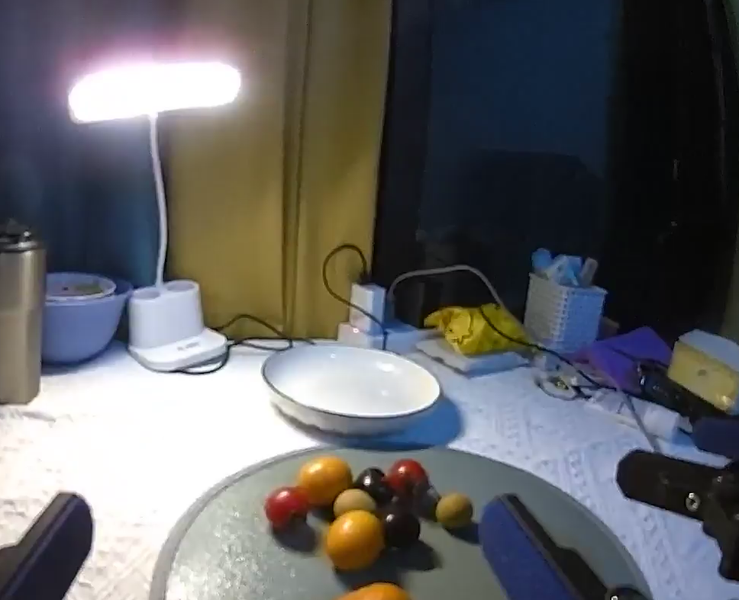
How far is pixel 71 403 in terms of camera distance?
0.352m

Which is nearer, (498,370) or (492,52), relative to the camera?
(498,370)

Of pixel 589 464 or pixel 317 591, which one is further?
pixel 589 464

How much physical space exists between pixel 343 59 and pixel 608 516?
547mm

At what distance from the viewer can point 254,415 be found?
40.2 cm

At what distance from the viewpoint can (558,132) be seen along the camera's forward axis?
0.837m

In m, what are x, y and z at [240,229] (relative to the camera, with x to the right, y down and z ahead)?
(-0.152, -0.087, 0.547)

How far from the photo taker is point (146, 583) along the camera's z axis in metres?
0.192

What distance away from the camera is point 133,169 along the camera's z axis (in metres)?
0.463

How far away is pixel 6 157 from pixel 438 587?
2.048 ft

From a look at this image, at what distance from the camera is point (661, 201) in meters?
1.012

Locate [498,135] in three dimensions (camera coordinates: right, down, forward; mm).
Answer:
(232, -289, 761)

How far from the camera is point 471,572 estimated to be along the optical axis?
241 millimetres

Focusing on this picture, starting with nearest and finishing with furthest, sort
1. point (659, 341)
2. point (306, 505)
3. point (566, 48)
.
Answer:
1. point (306, 505)
2. point (659, 341)
3. point (566, 48)

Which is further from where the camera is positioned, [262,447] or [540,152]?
[540,152]

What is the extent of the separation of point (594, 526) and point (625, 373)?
1.020 feet

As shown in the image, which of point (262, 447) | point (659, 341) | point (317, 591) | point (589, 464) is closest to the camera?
point (317, 591)

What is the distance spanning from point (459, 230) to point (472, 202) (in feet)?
0.180

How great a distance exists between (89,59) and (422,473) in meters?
0.569

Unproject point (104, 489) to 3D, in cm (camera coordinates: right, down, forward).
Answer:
(-17.6, 12.5, 25.8)

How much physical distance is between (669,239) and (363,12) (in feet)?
3.044

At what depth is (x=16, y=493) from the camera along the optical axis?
22.3cm

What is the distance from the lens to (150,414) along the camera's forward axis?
1.204ft
